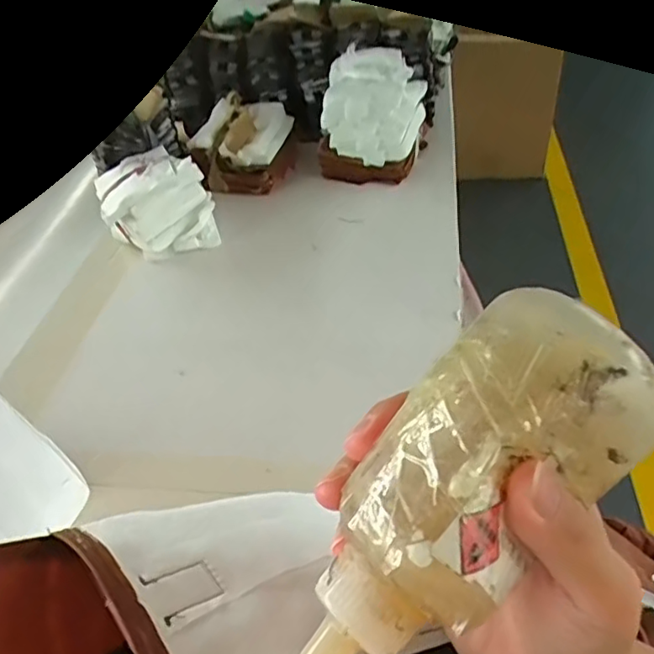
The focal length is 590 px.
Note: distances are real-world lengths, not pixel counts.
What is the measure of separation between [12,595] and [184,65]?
0.88 m

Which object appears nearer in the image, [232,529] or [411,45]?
[232,529]

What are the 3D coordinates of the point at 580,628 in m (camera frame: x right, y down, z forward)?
(0.077, 0.091, 0.180)

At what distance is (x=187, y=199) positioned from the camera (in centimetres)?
76.0

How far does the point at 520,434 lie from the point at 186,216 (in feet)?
2.22

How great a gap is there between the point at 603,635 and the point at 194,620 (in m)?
0.13

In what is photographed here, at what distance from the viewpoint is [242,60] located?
3.008 feet

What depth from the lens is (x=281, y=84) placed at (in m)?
0.92

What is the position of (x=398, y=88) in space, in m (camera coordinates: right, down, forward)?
(0.099, -0.329, 0.819)

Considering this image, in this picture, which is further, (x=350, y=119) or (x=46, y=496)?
(x=350, y=119)

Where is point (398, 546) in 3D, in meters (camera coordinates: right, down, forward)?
(0.019, 0.059, 0.159)

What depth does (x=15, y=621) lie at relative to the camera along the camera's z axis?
0.698ft

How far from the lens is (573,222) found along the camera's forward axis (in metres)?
1.89

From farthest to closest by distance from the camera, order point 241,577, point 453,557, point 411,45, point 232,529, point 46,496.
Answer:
1. point 411,45
2. point 46,496
3. point 232,529
4. point 241,577
5. point 453,557

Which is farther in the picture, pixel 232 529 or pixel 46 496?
pixel 46 496

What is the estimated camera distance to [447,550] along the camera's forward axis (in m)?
0.16

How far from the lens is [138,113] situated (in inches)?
31.98

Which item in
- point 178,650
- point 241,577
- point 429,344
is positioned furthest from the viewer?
point 429,344

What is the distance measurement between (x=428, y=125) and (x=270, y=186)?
269mm

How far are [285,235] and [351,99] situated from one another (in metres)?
0.21

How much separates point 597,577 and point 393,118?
0.73m

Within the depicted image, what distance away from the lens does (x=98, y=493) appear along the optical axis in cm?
53.2

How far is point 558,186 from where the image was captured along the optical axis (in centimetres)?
222.5
